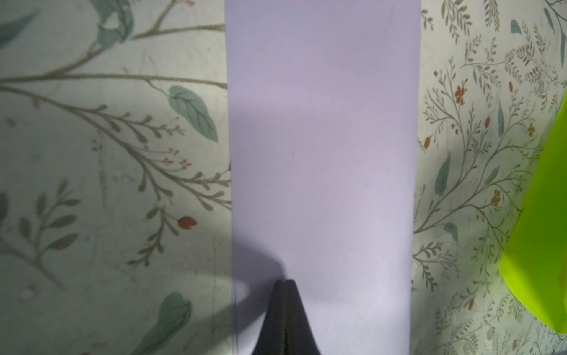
Any idea how far the spot at pixel 204,46 is from the paper at pixel 322,153?
(A) 0.113 metres
(B) 0.067 metres
B
Is the paper at pixel 322,153 or the spot at pixel 412,14 the nearer one?
(A) the paper at pixel 322,153
(B) the spot at pixel 412,14
A
Of the spot at pixel 121,145 and the spot at pixel 378,335, which has the smaller depth?
(A) the spot at pixel 121,145
(B) the spot at pixel 378,335
A
